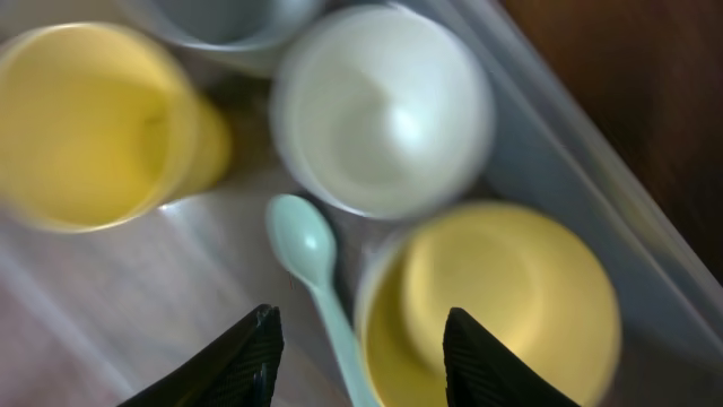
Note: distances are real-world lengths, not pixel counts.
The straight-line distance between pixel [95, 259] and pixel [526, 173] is 27.5 cm.
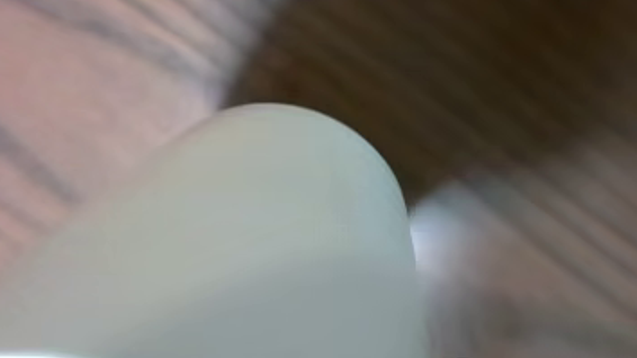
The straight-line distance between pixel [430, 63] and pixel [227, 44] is 4.8 cm.
